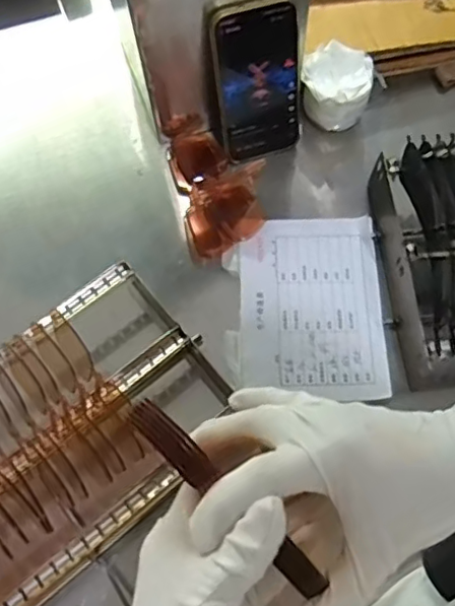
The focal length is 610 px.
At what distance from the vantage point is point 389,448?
0.308 meters

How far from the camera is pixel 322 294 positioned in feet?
1.817

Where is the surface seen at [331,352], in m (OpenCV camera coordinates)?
(0.091, 0.043, 0.532)

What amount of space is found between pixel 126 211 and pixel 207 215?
0.262ft

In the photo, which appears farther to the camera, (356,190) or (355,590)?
(356,190)

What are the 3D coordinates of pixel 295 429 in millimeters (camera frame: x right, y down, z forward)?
(36, 66, 322)

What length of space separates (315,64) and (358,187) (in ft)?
0.444

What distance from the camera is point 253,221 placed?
1.900ft

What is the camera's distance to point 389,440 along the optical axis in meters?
0.313

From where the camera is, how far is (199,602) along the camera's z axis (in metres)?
0.287

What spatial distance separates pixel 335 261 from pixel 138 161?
22.2cm

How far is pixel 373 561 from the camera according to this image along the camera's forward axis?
299 millimetres

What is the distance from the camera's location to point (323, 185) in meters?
0.643

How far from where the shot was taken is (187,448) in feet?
1.044

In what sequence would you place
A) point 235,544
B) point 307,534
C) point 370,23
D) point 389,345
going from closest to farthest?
point 235,544, point 307,534, point 389,345, point 370,23

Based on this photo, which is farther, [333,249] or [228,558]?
[333,249]

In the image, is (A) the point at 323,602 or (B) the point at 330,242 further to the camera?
(B) the point at 330,242

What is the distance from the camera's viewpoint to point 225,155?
60.9 centimetres

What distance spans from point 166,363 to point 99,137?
275mm

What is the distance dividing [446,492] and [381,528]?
37mm

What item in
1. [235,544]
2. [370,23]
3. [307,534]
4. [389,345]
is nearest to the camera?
[235,544]

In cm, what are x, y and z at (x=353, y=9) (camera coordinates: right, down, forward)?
(13.5, -31.4, 63.5)

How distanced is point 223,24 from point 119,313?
0.274 m
